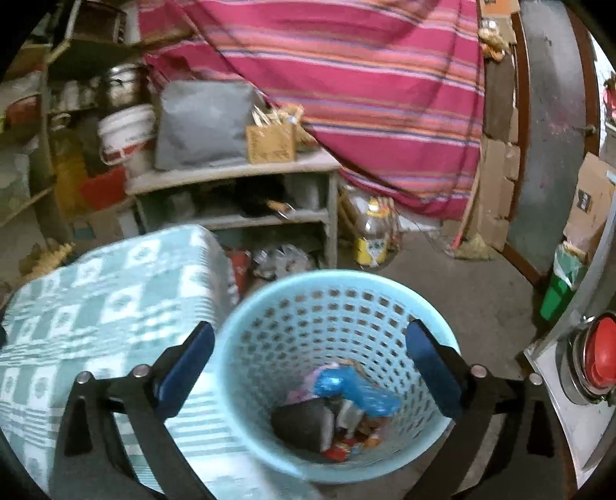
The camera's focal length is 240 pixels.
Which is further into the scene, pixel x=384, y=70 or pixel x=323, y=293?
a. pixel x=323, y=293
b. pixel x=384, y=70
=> b.
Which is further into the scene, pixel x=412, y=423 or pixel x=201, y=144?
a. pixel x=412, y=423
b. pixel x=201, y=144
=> b.
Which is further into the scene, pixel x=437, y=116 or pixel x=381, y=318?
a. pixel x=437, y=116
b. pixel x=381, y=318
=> a.
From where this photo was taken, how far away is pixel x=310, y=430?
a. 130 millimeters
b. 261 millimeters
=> b.
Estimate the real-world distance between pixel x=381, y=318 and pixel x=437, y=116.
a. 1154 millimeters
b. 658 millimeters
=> a.
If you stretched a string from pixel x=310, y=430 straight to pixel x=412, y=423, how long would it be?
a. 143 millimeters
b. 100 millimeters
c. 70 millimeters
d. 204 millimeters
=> a.
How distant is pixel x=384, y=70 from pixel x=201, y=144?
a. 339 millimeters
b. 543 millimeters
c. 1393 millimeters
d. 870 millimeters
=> d.
